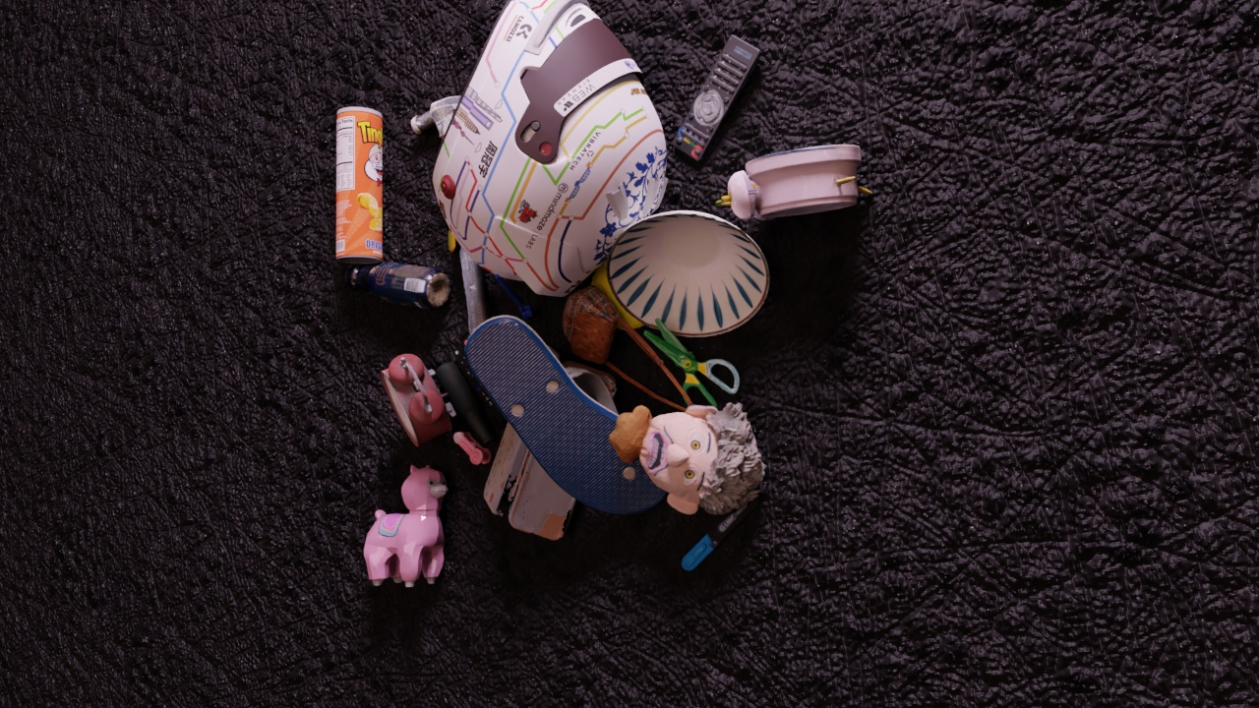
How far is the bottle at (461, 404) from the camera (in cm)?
118.5
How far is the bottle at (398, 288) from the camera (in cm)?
123.9
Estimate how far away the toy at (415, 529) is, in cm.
120.3
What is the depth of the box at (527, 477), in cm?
112.0
